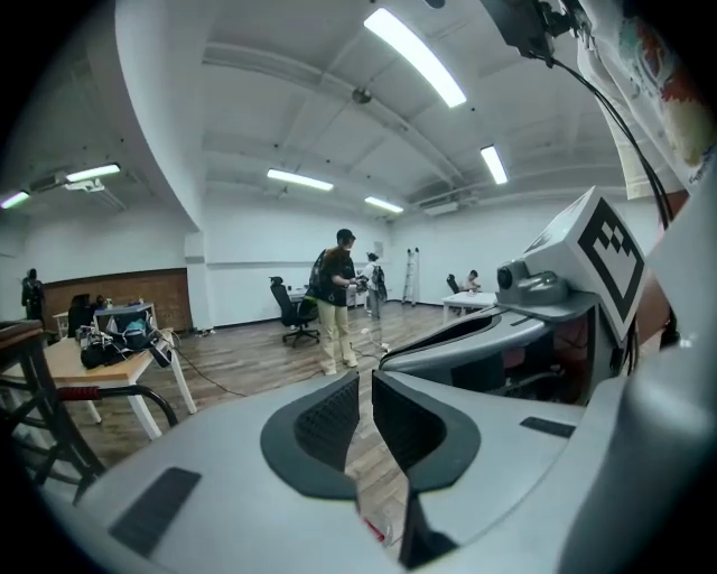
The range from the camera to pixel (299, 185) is 3642 millimeters.
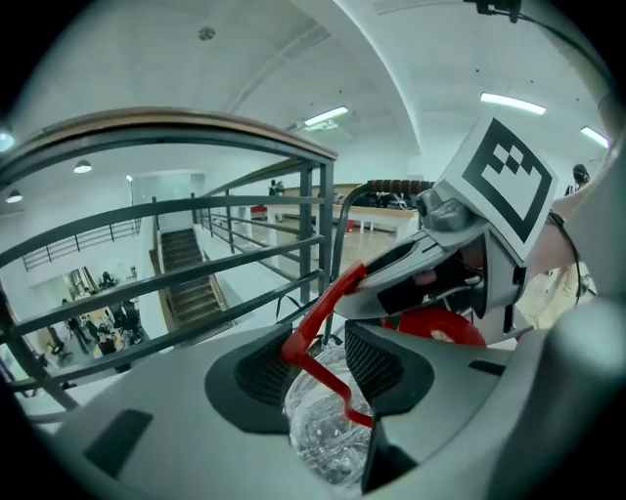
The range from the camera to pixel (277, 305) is 942 millimeters.
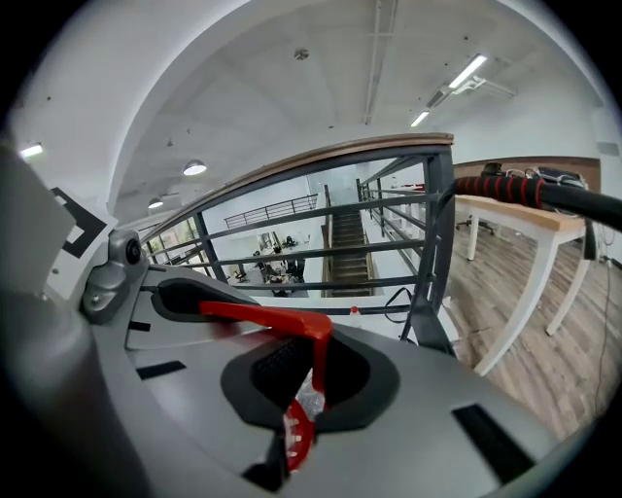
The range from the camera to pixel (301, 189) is 6577 millimeters.
